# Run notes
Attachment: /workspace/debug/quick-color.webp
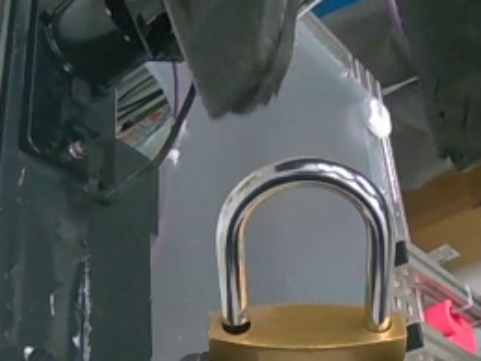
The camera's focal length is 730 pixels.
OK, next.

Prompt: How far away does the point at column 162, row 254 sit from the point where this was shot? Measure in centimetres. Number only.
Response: 52.9

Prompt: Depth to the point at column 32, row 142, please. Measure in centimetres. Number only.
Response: 47.2

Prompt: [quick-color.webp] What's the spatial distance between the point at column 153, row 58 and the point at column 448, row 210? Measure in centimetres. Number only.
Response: 177.6

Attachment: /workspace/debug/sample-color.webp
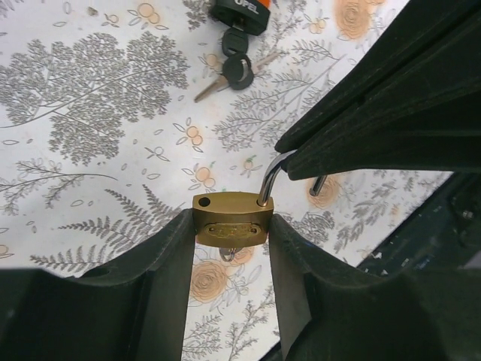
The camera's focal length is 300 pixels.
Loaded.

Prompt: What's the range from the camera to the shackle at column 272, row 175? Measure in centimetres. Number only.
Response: 12.9

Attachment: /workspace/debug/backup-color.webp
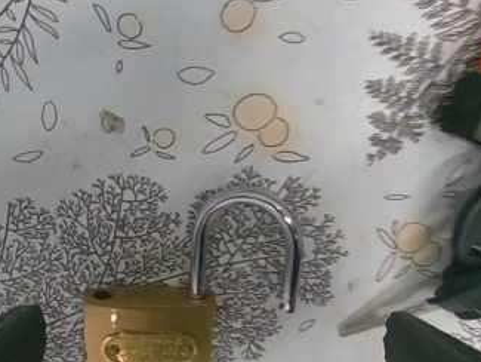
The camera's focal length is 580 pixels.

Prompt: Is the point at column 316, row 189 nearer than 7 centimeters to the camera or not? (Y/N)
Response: N

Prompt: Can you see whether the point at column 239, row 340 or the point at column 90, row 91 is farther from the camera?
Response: point at column 239, row 340

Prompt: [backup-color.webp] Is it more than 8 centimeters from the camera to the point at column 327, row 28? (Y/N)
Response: Y

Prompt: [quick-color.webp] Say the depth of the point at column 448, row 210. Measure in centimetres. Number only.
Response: 213.3

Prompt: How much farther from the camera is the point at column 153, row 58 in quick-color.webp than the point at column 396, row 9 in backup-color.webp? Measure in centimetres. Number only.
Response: 34.8

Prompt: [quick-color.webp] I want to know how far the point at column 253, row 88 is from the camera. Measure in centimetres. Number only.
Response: 9.4

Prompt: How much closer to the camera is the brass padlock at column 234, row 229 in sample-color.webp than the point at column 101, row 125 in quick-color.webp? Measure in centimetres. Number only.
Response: 39.1

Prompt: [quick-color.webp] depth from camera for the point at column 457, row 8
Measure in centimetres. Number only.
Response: 13.3

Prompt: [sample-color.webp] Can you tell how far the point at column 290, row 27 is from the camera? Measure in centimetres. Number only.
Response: 26.2

